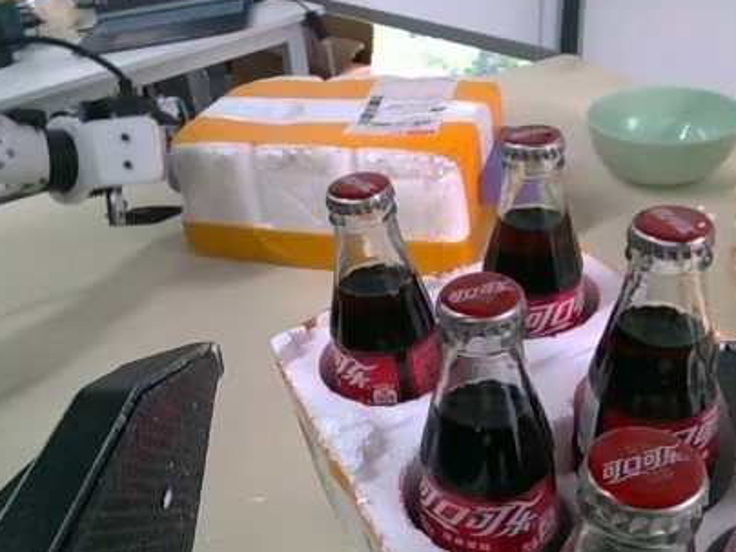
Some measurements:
For this image, determine the depth of the surface at column 660, row 425. Answer in meters. Digits only. -> 0.260
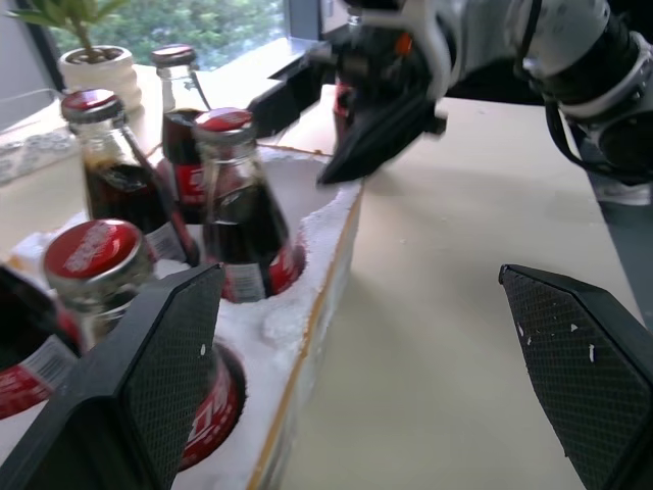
For this image, determine the depth of the surface at column 108, row 267. Answer in meters. Digits only. -> 0.125
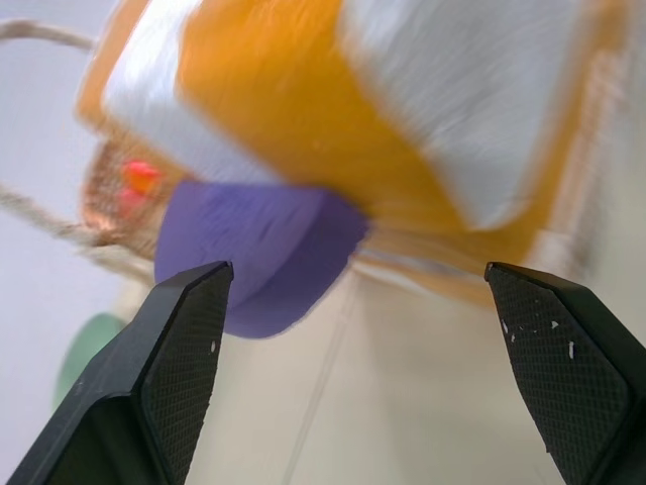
For this image, determine the depth of the surface at column 527, row 403. Answer in meters. Digits only. -> 0.084
